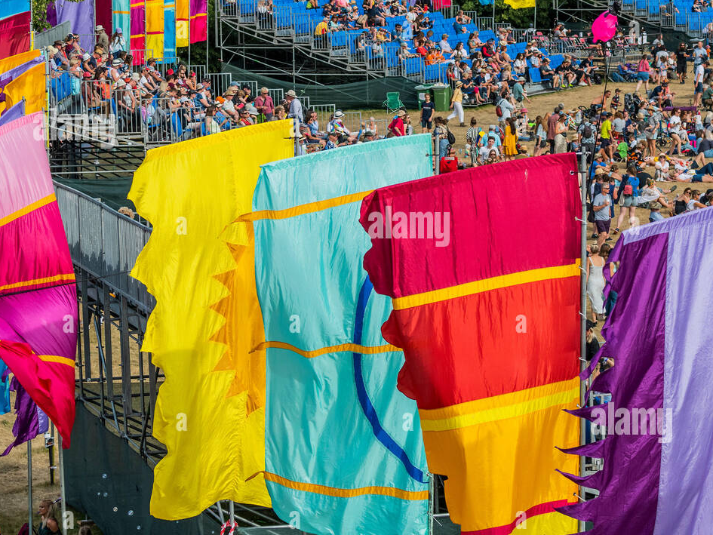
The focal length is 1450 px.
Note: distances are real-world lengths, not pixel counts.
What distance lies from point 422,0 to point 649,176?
16.0 meters

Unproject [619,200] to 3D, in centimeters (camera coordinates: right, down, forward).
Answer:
(551, -141, 3021)

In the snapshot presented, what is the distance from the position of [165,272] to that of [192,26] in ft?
81.4

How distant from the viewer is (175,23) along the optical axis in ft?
120

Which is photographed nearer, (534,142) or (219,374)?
(219,374)

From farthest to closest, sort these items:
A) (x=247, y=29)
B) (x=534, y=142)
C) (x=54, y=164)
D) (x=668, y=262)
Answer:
(x=247, y=29) > (x=534, y=142) > (x=54, y=164) > (x=668, y=262)

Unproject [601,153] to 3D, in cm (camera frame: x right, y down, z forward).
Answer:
(562, -261, 3303)

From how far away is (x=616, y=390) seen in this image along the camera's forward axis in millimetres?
10753

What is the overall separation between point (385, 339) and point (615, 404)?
83.2 inches

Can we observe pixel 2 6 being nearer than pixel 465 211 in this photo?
No

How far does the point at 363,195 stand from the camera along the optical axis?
13.4 m

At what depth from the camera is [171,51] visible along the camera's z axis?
36388 millimetres

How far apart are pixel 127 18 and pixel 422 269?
84.4 feet

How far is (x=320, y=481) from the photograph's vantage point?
1331 centimetres

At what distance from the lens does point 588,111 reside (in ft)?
121

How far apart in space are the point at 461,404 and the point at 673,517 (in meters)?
1.85

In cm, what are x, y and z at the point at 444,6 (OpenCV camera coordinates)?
(275, -814, 4505)

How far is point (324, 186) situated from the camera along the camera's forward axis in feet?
43.7

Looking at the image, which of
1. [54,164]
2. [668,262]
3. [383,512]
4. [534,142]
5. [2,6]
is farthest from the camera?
[534,142]

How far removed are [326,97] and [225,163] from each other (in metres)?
27.6

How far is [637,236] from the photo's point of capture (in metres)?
10.8

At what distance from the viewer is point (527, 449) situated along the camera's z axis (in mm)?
11659
